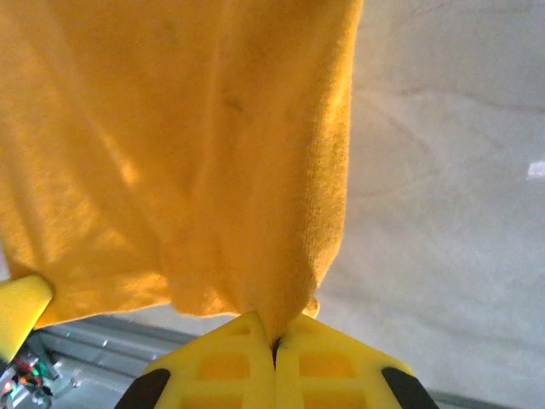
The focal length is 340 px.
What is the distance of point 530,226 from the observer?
9.3 centimetres

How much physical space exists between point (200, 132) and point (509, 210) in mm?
98

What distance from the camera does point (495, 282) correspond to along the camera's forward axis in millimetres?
106

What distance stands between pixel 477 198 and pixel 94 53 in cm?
13.2

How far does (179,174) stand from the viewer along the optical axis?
0.416ft

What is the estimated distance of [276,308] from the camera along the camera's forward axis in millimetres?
82

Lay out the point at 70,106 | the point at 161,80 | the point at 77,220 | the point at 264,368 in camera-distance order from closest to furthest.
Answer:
the point at 264,368, the point at 161,80, the point at 70,106, the point at 77,220

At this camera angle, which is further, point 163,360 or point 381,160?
point 381,160

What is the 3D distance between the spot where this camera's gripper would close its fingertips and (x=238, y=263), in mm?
34

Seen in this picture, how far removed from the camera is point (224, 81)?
102mm

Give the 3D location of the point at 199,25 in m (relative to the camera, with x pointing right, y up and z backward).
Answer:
(-0.021, 0.054, -0.100)

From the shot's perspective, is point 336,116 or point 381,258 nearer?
point 336,116

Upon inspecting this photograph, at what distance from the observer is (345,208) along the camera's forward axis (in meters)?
0.12

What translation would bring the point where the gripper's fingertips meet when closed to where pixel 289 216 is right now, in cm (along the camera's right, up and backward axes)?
(0.4, 3.2, 0.7)

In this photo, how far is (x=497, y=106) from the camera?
83 millimetres

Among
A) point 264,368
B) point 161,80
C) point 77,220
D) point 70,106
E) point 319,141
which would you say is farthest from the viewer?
point 77,220

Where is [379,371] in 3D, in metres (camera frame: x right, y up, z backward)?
(0.020, -0.030, -0.060)

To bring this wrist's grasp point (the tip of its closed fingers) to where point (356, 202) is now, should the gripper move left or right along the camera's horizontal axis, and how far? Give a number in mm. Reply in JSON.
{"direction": "right", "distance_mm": 28}

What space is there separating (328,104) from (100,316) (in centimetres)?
23.9

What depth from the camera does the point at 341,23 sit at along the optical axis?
8.3cm

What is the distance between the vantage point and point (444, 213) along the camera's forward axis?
10.2 centimetres

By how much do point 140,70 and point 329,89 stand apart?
6.8 cm

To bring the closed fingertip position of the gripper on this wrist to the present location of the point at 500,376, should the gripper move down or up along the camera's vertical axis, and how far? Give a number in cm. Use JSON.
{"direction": "down", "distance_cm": 2.8}

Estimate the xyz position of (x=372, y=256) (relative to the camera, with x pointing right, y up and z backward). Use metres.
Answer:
(0.037, -0.018, -0.120)

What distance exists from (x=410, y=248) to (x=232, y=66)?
82 mm

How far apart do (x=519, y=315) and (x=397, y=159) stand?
66 mm

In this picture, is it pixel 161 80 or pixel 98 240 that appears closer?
pixel 161 80
